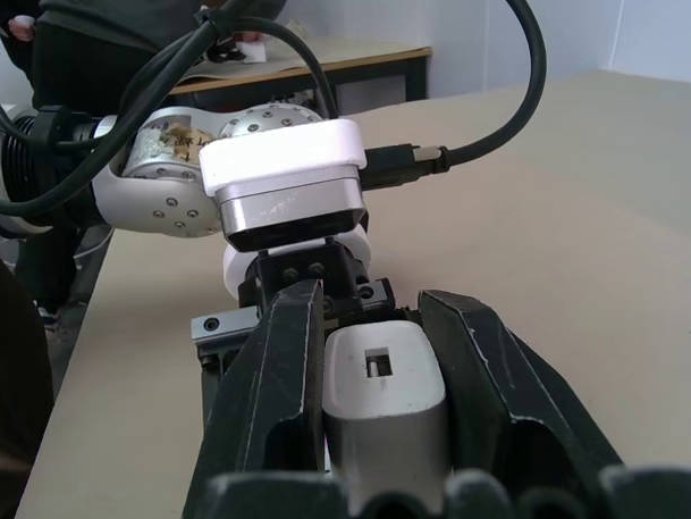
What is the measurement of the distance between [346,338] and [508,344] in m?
0.032

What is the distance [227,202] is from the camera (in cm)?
12.7

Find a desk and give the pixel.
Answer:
[326,60]

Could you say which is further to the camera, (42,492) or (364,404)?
(42,492)

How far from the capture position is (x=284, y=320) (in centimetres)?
7.6

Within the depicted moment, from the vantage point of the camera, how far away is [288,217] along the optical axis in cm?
12.8

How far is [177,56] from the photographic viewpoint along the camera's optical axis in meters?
0.134

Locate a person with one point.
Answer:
(129, 16)

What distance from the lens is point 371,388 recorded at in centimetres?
7.7

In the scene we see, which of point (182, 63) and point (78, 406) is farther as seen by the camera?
point (78, 406)

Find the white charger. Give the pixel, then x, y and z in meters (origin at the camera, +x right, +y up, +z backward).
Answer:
(384,396), at (0.006, -0.023, -0.076)

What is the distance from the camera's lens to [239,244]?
0.451 ft

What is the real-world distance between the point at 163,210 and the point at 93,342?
10.3 cm

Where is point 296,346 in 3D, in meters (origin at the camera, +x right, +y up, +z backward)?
(-0.007, -0.013, -0.069)

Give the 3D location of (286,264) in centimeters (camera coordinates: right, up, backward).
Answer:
(-2.2, -0.2, -16.6)

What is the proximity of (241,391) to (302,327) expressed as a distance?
0.051 feet

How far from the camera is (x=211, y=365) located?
0.155 metres

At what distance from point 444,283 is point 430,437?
0.676ft

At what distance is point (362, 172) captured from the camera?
0.148 meters
